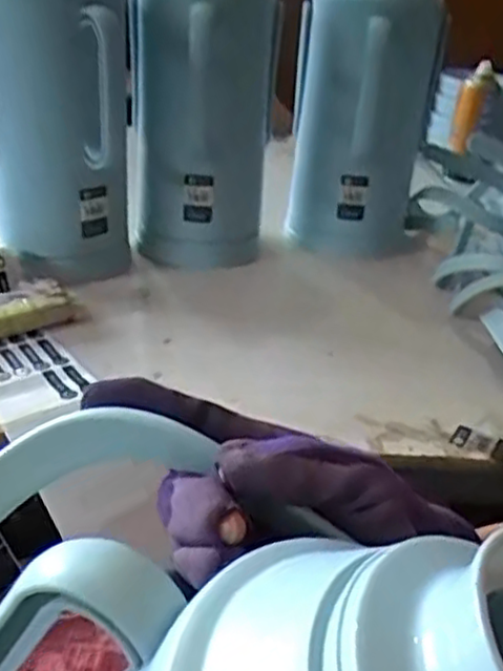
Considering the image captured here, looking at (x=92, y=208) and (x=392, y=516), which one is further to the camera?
(x=92, y=208)

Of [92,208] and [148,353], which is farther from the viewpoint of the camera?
[92,208]

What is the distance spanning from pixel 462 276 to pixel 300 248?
20.9cm

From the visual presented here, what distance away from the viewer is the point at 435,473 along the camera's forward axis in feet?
2.02

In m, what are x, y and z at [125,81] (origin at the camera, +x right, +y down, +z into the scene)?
(-0.132, -0.265, 0.804)

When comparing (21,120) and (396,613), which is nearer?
(396,613)

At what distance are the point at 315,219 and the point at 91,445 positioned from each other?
0.70m

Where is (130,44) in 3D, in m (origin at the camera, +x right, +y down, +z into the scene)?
(-0.127, -0.304, 0.807)

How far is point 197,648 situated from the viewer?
204 millimetres

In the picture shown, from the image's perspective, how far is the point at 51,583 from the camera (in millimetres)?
229

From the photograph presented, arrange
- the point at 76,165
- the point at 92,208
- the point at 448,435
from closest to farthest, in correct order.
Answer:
the point at 448,435
the point at 92,208
the point at 76,165

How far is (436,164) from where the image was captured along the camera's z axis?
4.061 ft

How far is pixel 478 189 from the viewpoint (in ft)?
3.65

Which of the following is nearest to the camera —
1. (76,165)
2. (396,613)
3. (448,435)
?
(396,613)

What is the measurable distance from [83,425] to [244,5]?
2.086ft

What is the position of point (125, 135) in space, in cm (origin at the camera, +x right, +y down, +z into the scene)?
(-13.7, -21.6, 83.1)

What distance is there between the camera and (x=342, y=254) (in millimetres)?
941

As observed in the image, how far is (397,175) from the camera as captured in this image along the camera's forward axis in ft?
3.14

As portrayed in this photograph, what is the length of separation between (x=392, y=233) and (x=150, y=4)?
1.325 feet

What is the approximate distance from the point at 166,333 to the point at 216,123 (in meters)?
0.23

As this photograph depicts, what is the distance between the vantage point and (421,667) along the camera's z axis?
0.17 m

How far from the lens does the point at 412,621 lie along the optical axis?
0.18 metres

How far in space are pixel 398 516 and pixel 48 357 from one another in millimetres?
491
